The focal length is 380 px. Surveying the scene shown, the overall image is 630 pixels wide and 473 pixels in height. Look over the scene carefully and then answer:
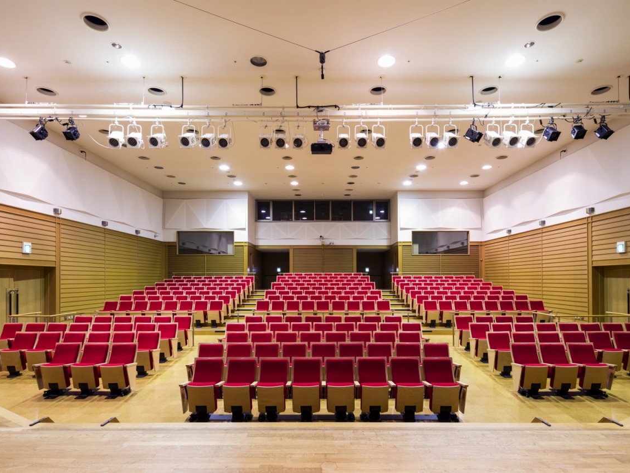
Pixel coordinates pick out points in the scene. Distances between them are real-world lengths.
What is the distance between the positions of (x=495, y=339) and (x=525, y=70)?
4.48 meters

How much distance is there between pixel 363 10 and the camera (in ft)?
15.9

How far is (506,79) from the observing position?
21.6 ft

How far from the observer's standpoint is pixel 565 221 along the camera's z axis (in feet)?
32.4

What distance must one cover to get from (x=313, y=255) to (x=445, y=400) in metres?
13.1

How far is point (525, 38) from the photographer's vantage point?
17.7 ft

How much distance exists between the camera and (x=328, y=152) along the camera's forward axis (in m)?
7.10

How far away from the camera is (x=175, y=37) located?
5483mm

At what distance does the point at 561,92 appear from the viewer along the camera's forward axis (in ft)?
23.0

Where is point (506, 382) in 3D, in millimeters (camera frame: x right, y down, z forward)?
(2785, 2114, 5417)

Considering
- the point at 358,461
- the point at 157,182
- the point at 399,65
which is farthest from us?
the point at 157,182

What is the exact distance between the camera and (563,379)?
4.69 meters

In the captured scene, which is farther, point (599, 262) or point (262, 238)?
point (262, 238)

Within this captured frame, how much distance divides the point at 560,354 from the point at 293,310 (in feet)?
17.6

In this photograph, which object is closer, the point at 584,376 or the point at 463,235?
the point at 584,376

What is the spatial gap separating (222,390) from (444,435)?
7.61ft

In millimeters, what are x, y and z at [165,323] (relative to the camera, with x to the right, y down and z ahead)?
(-2693, 1569, 6906)

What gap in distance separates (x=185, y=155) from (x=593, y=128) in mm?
10418

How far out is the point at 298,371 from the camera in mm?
4398

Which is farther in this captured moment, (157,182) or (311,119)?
(157,182)

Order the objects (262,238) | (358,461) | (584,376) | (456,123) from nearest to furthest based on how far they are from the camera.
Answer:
1. (358,461)
2. (584,376)
3. (456,123)
4. (262,238)

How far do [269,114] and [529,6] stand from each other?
164 inches

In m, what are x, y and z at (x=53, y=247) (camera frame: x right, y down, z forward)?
(-6.23, 0.26, 9.20)
